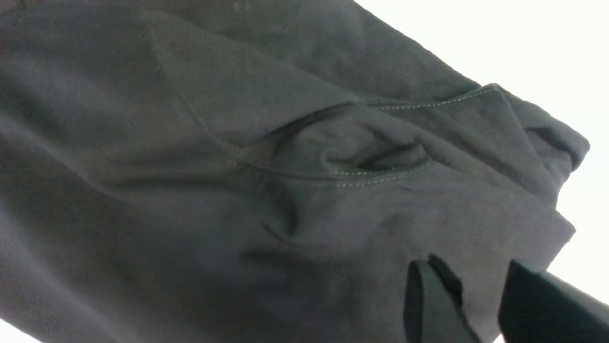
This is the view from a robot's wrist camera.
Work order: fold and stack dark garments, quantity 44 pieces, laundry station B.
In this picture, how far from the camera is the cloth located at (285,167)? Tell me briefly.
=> The cloth located at (285,167) lies at roughly 226 millimeters from the camera.
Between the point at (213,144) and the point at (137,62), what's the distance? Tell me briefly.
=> From the point at (213,144) to the point at (137,62) it is 59 millimeters.
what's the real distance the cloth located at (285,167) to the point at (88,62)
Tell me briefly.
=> The cloth located at (285,167) and the point at (88,62) are 116 millimeters apart.
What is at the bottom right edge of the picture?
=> The two dark fingers of a gripper are at the bottom right edge.
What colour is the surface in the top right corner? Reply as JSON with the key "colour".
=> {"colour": "white"}
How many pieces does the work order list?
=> The work order lists 44 pieces.
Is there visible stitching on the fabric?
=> Yes, there are lines of stitching along its seams.
